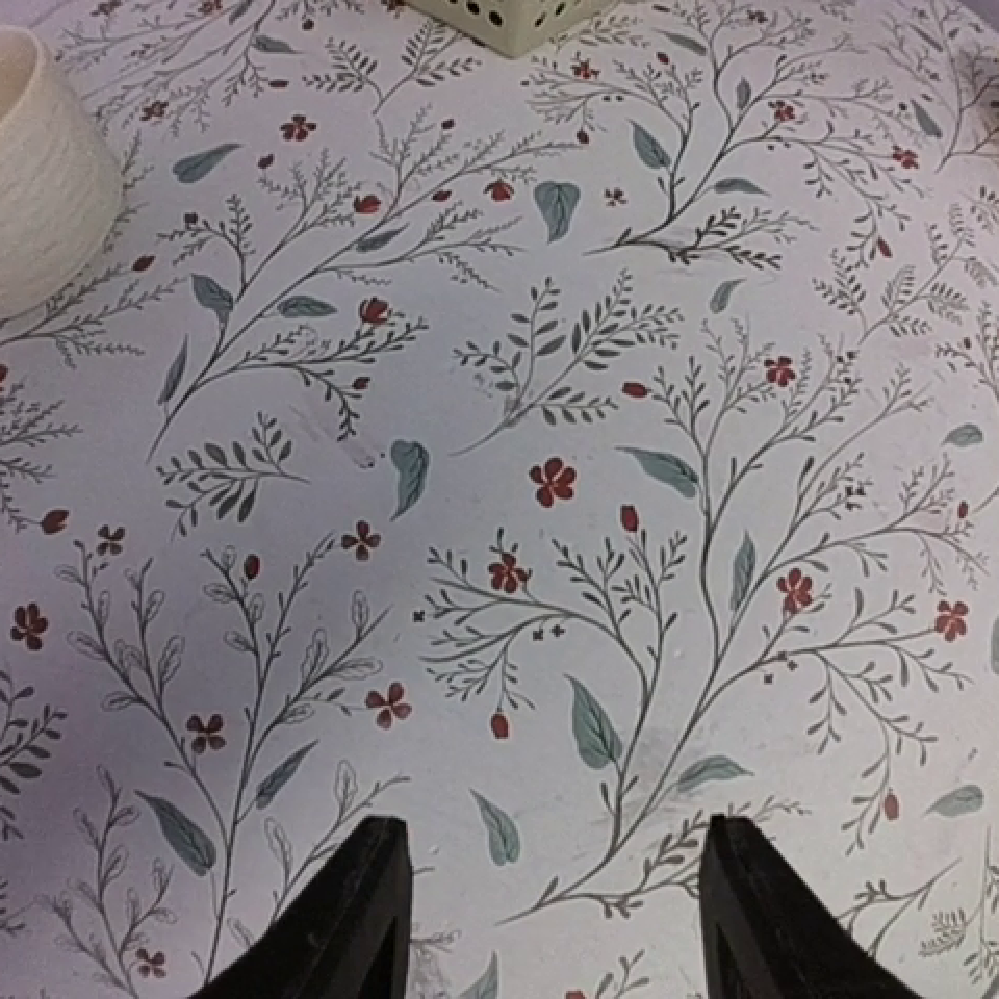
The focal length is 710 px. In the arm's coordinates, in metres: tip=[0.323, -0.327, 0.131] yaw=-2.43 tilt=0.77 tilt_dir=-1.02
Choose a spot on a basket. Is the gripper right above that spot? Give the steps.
Basket: pixel (510, 26)
Going straight down, the gripper lands at: (495, 776)
Gap right in the image ~ -0.005 m (measured in the arm's xy plane; from this camera angle, the point appears right of the landing spot)
Gap up in the image ~ 0.321 m
Image right, in the arm's axes = (cos(yaw), sin(yaw)) = (cos(-2.43), sin(-2.43)) = (-0.757, -0.653)
Image up, in the arm's axes = (-sin(yaw), cos(yaw)) = (0.653, -0.757)
Move = gap right * image right + gap up * image up = -0.005 * (-0.757, -0.653) + 0.321 * (0.653, -0.757) = (0.213, -0.240) m
Target = tip + move = (0.323, -0.327) + (0.213, -0.240) = (0.536, -0.567) m
Distance to move = sqrt(0.213**2 + (-0.240)**2) = 0.321 m
Lined up (within 0.02 m)? 0.321 >= 0.02, so no
